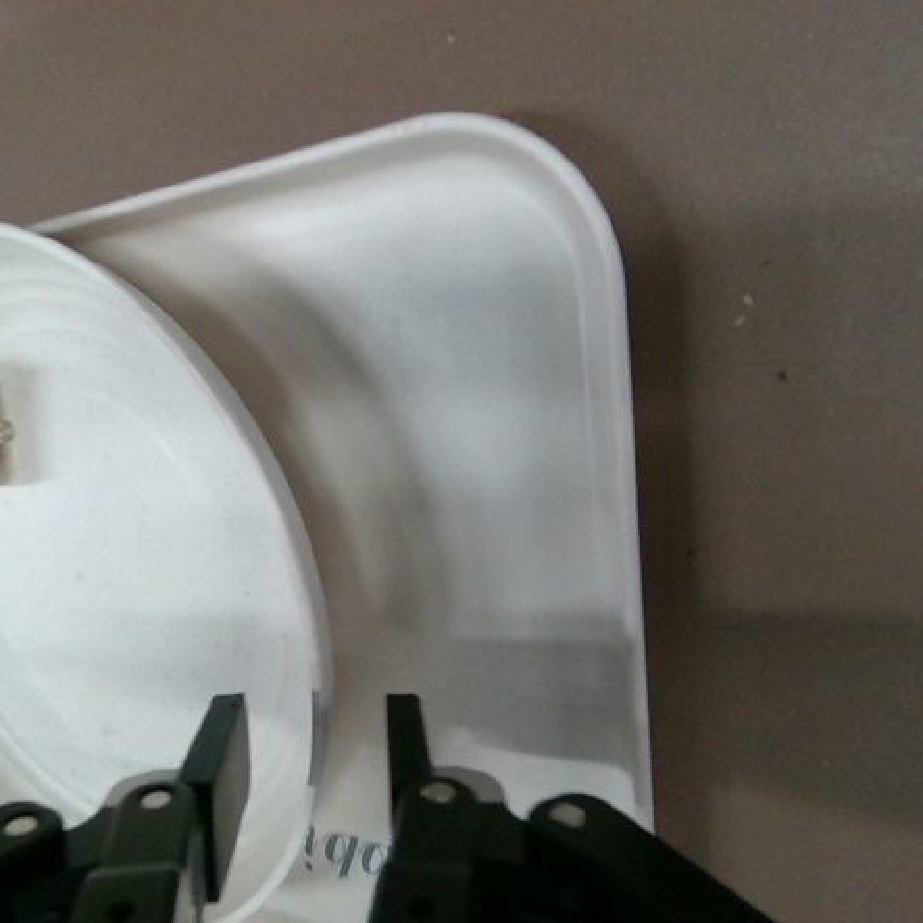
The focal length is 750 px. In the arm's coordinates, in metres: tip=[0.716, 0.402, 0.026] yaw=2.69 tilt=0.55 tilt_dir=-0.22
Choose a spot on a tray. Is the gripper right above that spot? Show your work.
Tray: pixel (402, 289)
Where the gripper would land: (318, 730)
Offset right in the picture: about 0.010 m
Offset up in the picture: about 0.095 m
Picture right, in the arm's axes = (cos(yaw), sin(yaw)) = (cos(2.69), sin(2.69)) = (-0.900, 0.436)
Picture up, in the arm's axes = (-sin(yaw), cos(yaw)) = (-0.436, -0.900)
Move = offset right * picture right + offset up * picture up = 0.010 * (-0.900, 0.436) + 0.095 * (-0.436, -0.900) = (-0.050, -0.081) m
Target = tip + move = (0.716, 0.402) + (-0.050, -0.081) = (0.666, 0.321) m
Distance to move = sqrt((-0.050)^2 + (-0.081)^2) = 0.095 m
Lined up (within 0.02 m)? 0.095 >= 0.02, so no
